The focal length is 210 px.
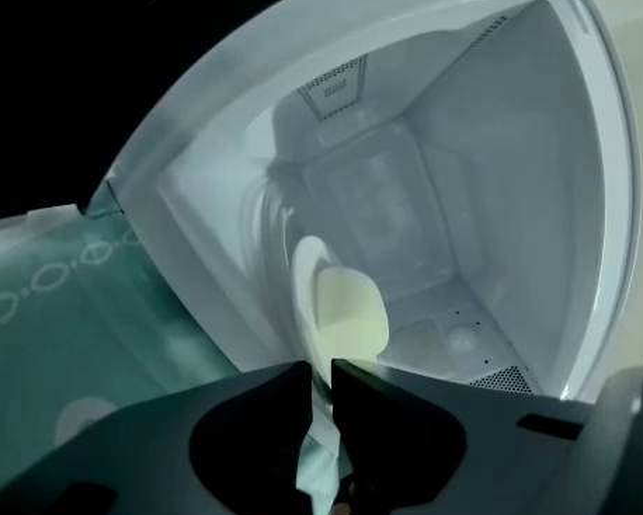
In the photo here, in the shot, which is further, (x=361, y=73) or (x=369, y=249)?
(x=369, y=249)

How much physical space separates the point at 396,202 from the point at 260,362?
0.29m

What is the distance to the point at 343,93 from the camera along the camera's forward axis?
0.556 feet

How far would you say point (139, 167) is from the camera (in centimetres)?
6.8

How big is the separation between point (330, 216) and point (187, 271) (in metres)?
0.26

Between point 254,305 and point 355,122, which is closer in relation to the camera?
point 254,305

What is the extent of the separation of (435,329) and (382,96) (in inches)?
11.82

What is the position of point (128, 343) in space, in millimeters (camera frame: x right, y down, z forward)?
(-93, 41, 76)

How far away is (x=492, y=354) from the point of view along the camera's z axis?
19.4 centimetres

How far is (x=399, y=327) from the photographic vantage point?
30.9 centimetres

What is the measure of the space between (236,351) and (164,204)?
8.5 centimetres

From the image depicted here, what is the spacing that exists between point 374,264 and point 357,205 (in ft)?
0.34

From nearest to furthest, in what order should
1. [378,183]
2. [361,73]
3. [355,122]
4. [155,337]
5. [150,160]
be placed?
[150,160] → [155,337] → [361,73] → [355,122] → [378,183]

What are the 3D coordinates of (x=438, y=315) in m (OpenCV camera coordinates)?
(0.175, 0.085, 0.289)

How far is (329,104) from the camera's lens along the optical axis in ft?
0.60

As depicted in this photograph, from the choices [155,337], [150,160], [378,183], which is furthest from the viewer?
[378,183]

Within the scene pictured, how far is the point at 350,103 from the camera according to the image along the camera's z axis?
0.20 m

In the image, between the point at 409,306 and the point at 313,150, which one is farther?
the point at 409,306

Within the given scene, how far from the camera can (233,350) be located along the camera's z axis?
10.8 centimetres

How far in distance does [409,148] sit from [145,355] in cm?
35.4

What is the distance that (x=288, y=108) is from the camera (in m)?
0.15

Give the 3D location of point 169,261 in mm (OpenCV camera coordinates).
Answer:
(-73, 2, 89)

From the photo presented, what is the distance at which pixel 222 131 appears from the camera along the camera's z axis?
0.256ft
